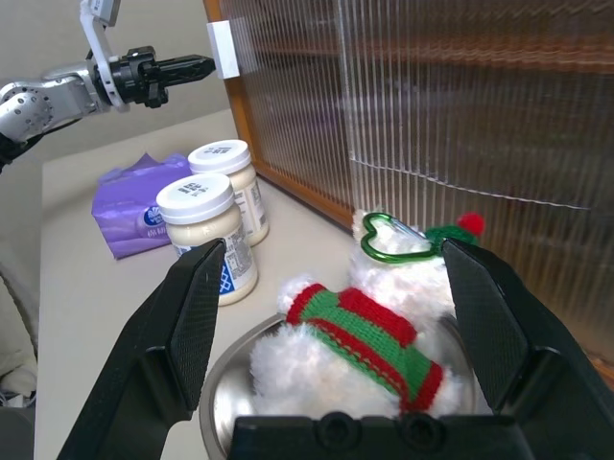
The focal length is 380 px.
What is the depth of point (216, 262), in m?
0.101
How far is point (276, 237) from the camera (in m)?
0.384
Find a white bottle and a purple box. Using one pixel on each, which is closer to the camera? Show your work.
White bottle: at (199, 210), depth ≈ 26.8 cm
Purple box: at (125, 208), depth ≈ 36.7 cm
Depths: 26.8 < 36.7
Answer: white bottle
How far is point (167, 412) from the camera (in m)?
0.074
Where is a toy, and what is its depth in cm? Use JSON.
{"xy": [350, 350], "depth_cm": 16.9}
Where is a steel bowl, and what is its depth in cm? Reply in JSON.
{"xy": [226, 397], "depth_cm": 20.3}
